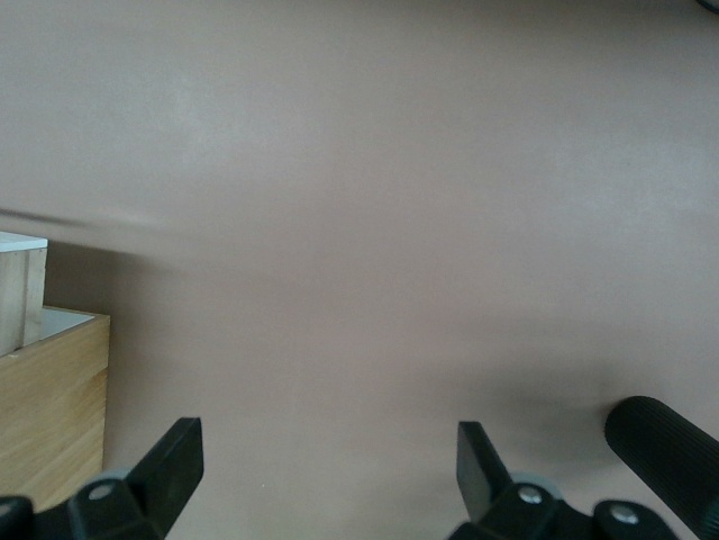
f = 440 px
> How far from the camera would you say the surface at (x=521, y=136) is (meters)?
0.543
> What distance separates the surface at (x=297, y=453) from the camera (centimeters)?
62.1
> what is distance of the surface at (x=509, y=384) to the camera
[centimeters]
59.8
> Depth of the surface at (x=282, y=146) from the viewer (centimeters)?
55.1
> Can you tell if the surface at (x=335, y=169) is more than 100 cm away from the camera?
no
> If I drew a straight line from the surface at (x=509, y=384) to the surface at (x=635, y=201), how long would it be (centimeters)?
28.9
